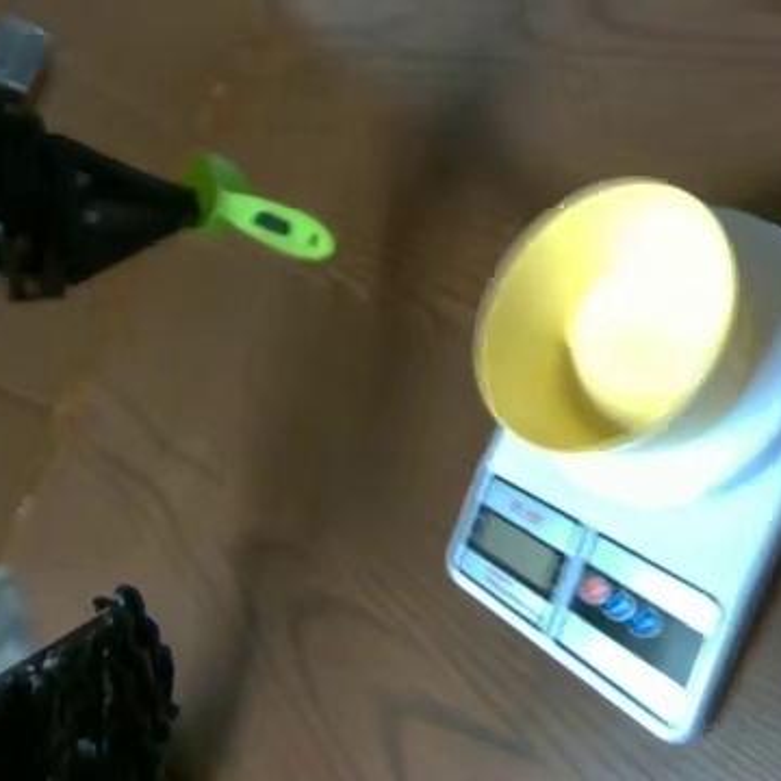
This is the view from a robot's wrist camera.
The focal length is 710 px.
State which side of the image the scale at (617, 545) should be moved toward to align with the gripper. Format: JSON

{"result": "left"}

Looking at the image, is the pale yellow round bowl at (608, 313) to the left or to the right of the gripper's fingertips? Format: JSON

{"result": "right"}

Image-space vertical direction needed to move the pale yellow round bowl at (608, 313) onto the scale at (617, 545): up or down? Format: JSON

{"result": "down"}

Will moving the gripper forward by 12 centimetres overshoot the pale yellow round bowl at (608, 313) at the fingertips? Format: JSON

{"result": false}

